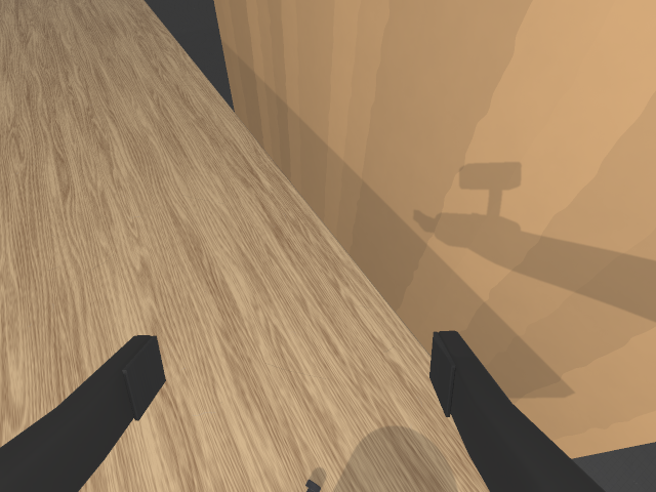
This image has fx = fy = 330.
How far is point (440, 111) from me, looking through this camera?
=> From the lens, point (440, 111) is about 25.1 in away.
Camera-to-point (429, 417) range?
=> The range from the camera to point (429, 417) is 11.3 in.
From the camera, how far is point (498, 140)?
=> The camera sees point (498, 140) at a depth of 21.9 in.
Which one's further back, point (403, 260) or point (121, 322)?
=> From the camera's viewpoint, the farther of point (403, 260) and point (121, 322) is point (403, 260).
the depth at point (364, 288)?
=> Along the camera's viewing axis, point (364, 288) is 14.4 in out.
